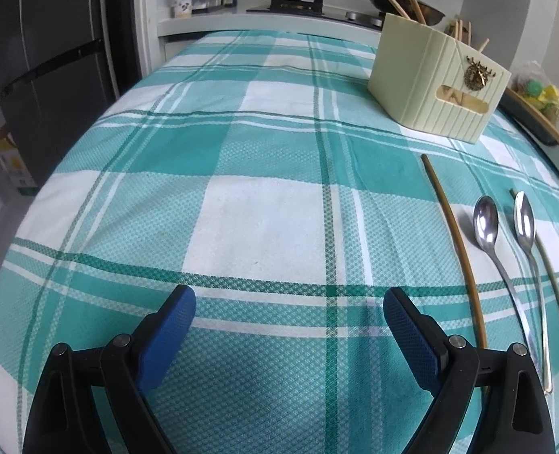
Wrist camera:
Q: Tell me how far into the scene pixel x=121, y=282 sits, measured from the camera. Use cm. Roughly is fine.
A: 12
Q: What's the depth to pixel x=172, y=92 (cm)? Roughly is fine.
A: 25
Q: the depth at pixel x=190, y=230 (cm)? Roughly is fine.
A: 14
